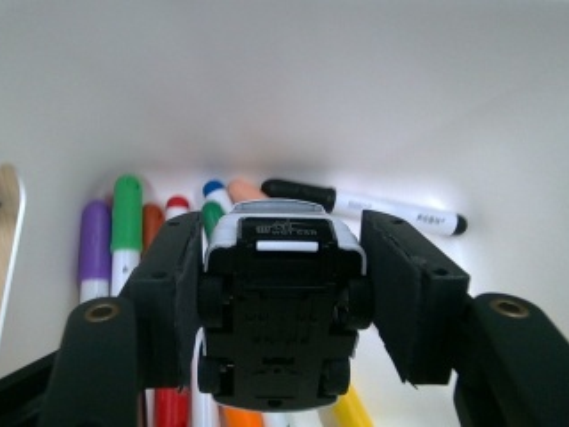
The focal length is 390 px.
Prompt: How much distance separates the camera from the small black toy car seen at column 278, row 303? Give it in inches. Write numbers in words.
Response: Four inches.

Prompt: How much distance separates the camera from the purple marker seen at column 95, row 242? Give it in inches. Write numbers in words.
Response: Eight inches.

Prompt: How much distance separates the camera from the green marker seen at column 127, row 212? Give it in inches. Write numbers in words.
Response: Eight inches.

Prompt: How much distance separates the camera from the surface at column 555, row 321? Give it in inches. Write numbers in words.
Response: Eight inches.

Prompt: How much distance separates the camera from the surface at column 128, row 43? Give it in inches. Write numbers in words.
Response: Six inches.

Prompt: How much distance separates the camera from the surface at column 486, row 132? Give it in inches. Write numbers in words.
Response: Eight inches.

